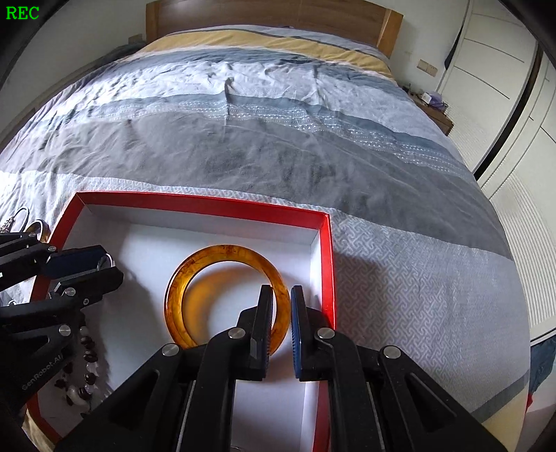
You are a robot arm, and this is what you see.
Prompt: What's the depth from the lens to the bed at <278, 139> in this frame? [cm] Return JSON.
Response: {"answer_cm": 22.8}

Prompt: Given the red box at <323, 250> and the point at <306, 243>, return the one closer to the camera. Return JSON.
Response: {"answer": "red box at <323, 250>"}

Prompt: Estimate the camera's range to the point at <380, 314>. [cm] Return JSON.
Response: {"answer_cm": 12.8}

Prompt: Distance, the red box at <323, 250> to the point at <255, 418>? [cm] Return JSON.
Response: {"answer_cm": 10.7}

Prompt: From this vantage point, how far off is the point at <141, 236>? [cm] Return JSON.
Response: {"answer_cm": 13.6}

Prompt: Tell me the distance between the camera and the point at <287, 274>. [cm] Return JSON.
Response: {"answer_cm": 13.4}

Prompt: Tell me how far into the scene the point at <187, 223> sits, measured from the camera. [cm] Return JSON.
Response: {"answer_cm": 13.5}

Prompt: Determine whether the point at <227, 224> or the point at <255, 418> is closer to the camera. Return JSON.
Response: {"answer": "point at <255, 418>"}

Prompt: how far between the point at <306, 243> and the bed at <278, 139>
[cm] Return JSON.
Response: {"answer_cm": 14.6}

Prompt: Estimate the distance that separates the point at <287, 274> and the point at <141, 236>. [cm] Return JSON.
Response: {"answer_cm": 11.1}

